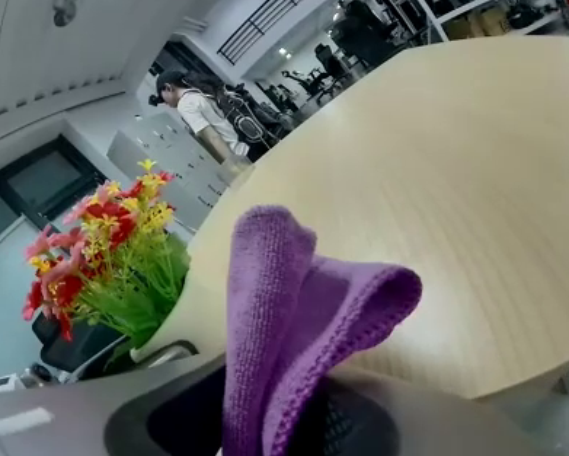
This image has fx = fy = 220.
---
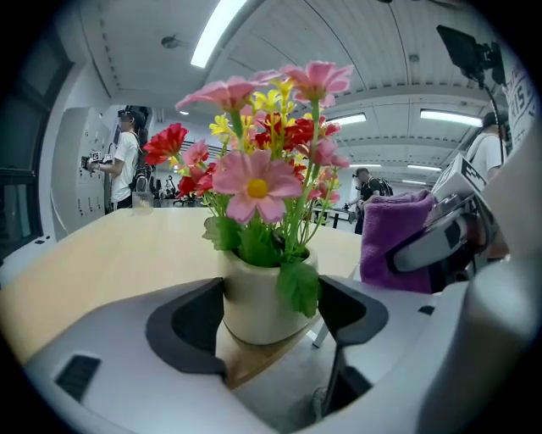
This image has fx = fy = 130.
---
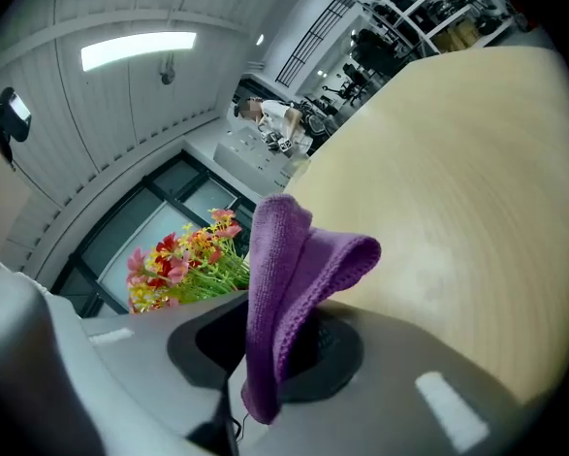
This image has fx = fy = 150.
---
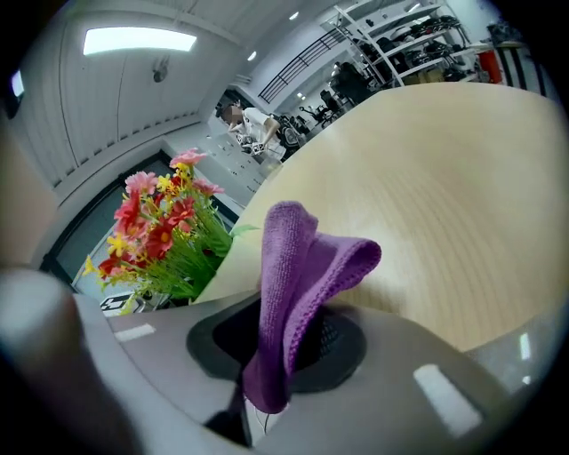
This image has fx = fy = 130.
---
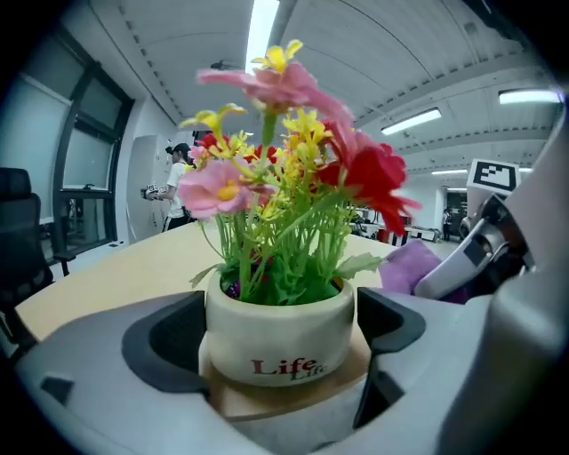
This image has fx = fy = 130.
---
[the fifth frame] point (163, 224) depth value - 5.6 feet.
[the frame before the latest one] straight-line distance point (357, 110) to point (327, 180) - 1.9 feet.
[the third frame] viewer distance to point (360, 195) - 0.9 feet.
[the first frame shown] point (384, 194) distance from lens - 0.8 feet.
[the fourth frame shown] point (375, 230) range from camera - 0.4 feet.
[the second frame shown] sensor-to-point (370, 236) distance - 0.4 feet.
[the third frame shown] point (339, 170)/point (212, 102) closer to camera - Point (339, 170).
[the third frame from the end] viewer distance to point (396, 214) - 0.5 feet.
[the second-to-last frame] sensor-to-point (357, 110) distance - 1.6 feet.
